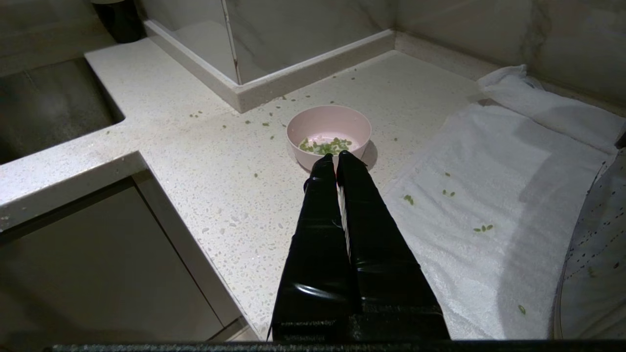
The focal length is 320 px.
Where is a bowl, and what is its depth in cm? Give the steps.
Pixel: (324, 122)
Edge pixels: (290, 143), (370, 125)
Apparent size = √((370 − 290)² + (143 − 125)²) = 82 px
True size ≈ 12.0 cm
Distance from the camera = focal length × true size ÷ apparent size = 320 × 12.0 ÷ 82 = 46.8 cm
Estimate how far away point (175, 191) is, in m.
0.430
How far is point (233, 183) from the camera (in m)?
0.437
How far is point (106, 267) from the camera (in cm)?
58.8
